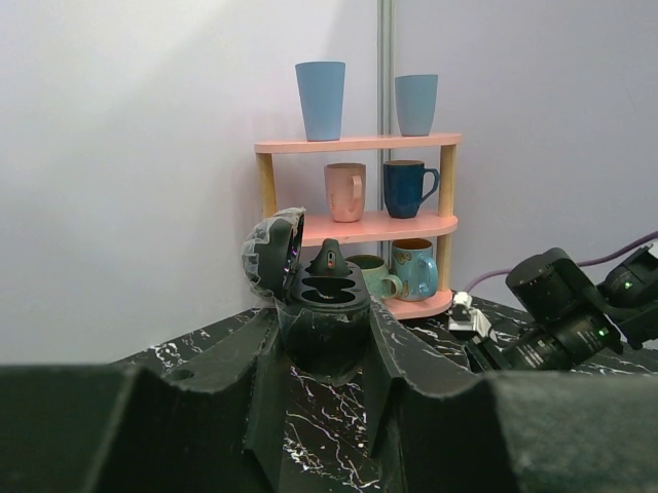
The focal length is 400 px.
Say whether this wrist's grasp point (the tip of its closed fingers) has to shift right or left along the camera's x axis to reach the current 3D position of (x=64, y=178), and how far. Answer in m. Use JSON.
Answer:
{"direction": "left", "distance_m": 0.403}

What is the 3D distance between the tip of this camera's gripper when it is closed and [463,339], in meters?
0.425

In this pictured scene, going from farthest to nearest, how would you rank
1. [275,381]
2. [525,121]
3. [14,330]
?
[525,121] → [14,330] → [275,381]

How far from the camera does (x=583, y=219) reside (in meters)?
0.768

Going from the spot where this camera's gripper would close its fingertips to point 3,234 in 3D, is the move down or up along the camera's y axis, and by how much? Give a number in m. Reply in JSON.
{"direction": "up", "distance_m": 0.042}

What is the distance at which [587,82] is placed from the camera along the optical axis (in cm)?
71.1

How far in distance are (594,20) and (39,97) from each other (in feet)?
2.935

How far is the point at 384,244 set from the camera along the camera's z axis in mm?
949

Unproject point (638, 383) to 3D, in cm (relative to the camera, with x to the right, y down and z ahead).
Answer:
(2.6, 1.1, 3.3)

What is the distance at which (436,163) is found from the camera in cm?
97.3

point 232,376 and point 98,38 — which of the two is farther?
point 98,38

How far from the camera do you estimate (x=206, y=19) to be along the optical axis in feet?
2.276

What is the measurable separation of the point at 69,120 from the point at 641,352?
99.6cm

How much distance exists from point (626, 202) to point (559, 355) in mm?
454

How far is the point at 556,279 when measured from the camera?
0.415 meters

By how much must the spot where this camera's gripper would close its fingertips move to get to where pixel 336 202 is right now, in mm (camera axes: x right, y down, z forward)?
(14, -114, 654)

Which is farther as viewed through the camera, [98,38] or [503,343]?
[503,343]

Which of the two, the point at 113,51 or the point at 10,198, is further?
the point at 113,51

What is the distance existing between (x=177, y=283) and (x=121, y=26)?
0.441m

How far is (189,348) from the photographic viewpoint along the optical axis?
75.0cm

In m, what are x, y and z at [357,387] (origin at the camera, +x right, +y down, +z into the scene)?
(0.042, 0.214, 0.622)

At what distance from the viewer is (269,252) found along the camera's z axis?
115 mm

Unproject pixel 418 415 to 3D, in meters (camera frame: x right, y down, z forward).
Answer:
(0.011, 0.020, 0.048)

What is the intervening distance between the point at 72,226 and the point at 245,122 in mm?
361

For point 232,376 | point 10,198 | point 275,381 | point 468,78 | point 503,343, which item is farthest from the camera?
point 468,78

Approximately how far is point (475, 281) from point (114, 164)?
79.3cm

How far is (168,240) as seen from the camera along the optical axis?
73.7 cm
